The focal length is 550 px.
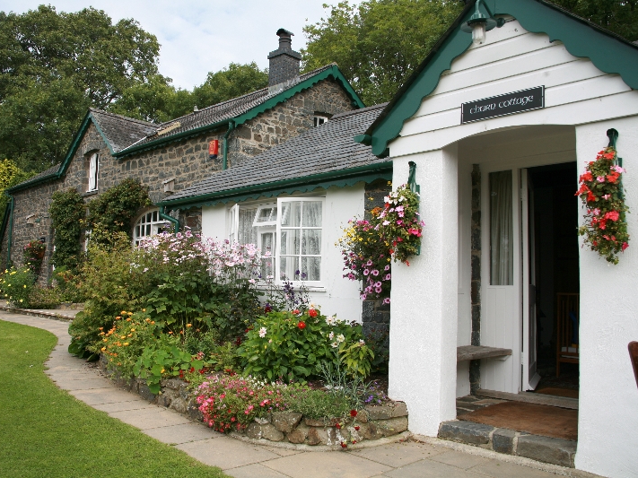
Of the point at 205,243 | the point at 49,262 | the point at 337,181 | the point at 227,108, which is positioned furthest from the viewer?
the point at 49,262

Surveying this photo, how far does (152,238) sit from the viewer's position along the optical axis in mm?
9900

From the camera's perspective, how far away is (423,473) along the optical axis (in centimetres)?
453

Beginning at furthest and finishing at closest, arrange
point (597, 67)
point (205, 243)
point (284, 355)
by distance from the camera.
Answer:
point (205, 243) > point (284, 355) > point (597, 67)

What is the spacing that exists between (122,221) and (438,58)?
12650 millimetres

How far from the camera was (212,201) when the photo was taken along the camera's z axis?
10.2 meters

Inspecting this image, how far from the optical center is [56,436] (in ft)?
16.9

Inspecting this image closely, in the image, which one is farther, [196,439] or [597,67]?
[196,439]

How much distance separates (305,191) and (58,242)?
44.1 ft

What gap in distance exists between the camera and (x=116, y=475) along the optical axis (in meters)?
4.24

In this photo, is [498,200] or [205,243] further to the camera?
[205,243]

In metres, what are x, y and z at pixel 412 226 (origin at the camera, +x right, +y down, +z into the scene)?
(0.91, -0.12, 5.46)

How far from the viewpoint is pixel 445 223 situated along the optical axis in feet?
18.0

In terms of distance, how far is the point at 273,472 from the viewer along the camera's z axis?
4524 millimetres

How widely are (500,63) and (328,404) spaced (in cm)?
358

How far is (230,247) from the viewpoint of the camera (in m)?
9.02

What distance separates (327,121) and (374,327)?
25.7 ft

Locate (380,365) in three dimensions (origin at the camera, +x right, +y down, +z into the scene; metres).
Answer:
(0.74, 1.54, 6.74)

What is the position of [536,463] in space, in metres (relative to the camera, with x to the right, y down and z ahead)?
(1.80, 1.86, 4.63)

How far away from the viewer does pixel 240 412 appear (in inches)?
214

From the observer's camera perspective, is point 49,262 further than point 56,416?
Yes

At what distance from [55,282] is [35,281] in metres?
1.45

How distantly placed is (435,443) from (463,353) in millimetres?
1167
